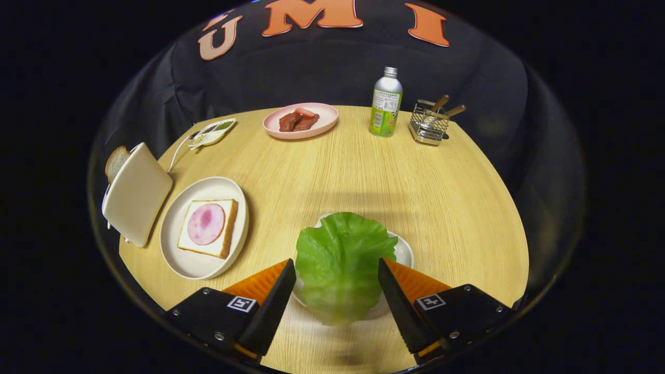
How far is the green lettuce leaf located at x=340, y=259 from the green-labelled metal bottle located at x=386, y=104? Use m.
~0.324 metres.

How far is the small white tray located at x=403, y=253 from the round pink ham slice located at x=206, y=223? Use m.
~0.278 metres.

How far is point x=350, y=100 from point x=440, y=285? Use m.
~0.665 metres.

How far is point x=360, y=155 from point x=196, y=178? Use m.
~0.389 metres.

